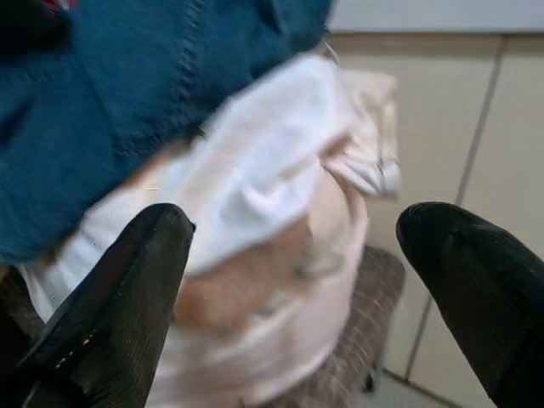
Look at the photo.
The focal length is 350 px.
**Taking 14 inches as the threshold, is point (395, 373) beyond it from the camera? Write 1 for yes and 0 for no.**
1

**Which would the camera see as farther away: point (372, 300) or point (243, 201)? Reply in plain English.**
My answer is point (372, 300).

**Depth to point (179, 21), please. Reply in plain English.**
Somewhere near 7.1 inches.

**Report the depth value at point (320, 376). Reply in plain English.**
Maybe 15.2 inches.

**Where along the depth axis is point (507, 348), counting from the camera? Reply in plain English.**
The camera is 2.6 inches from point (507, 348).

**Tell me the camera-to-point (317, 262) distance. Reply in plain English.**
About 9.0 inches from the camera.

